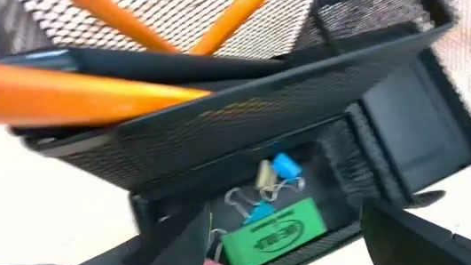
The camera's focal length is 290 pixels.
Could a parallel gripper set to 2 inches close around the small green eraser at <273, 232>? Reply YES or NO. YES
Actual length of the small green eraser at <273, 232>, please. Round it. It comes to about 2 inches.
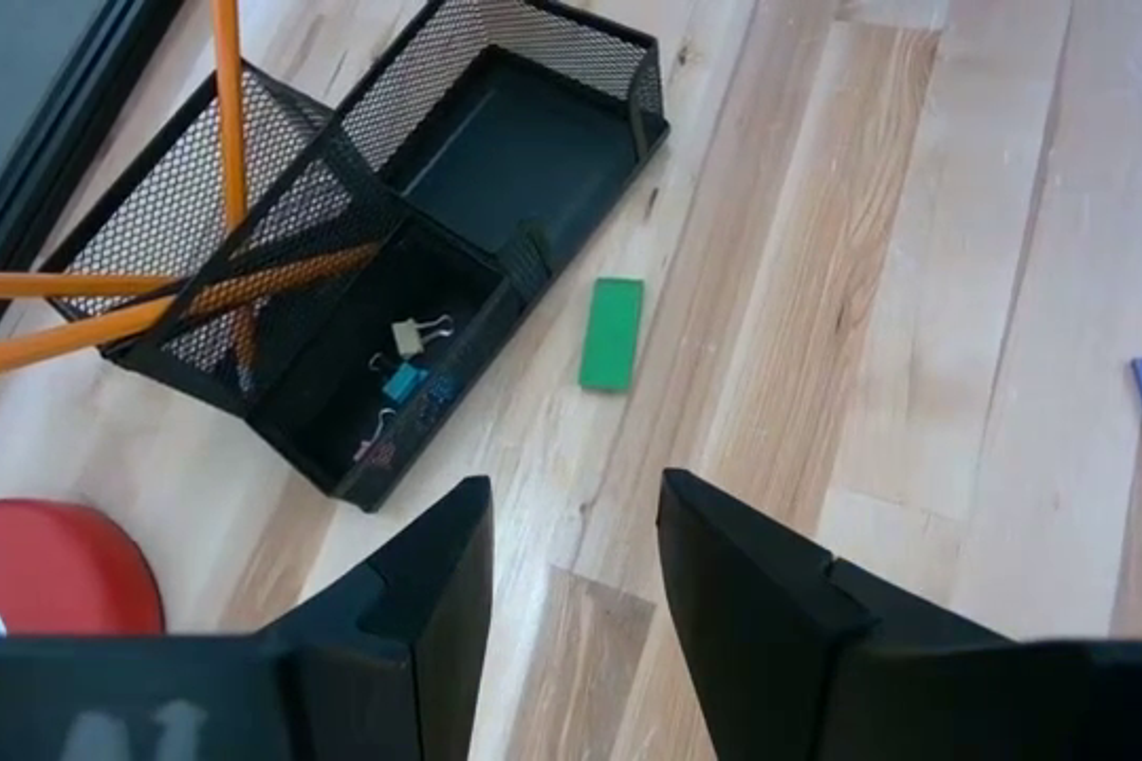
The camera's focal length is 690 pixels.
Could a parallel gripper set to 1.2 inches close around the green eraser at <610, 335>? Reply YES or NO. YES
